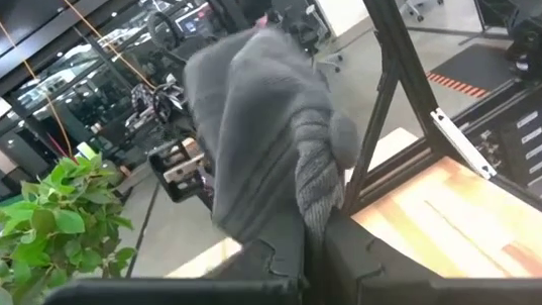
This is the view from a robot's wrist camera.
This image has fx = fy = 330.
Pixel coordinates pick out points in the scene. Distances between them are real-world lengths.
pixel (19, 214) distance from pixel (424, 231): 59 centimeters
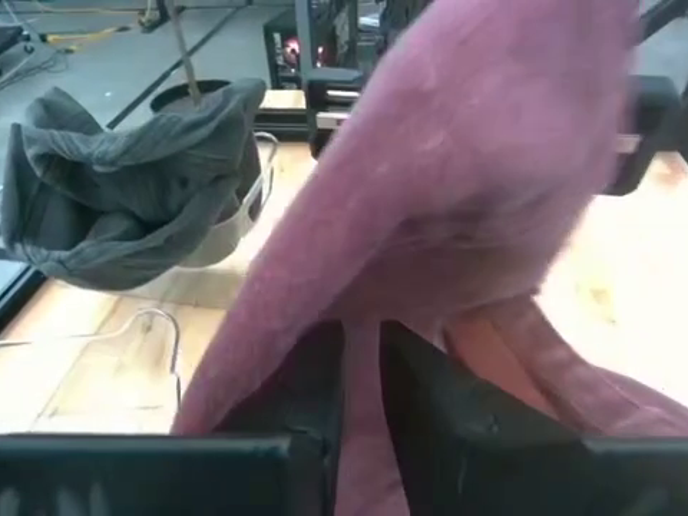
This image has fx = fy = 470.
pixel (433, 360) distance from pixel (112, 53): 451 centimeters
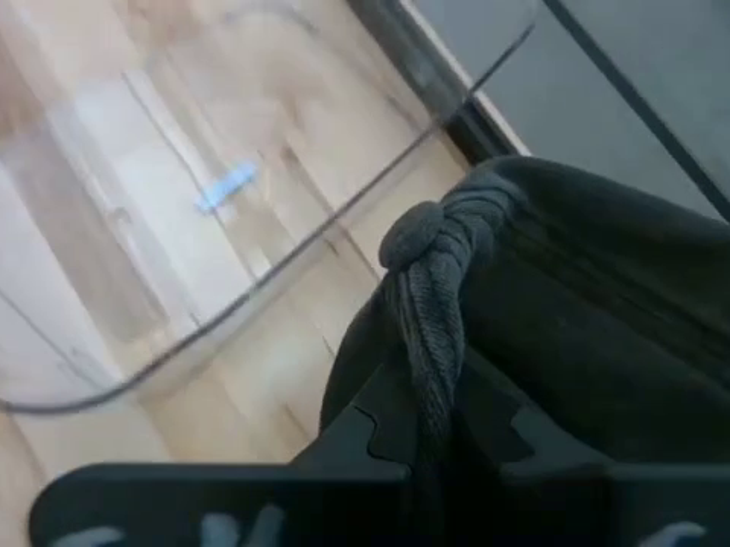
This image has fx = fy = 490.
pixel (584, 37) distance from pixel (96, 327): 188 centimeters
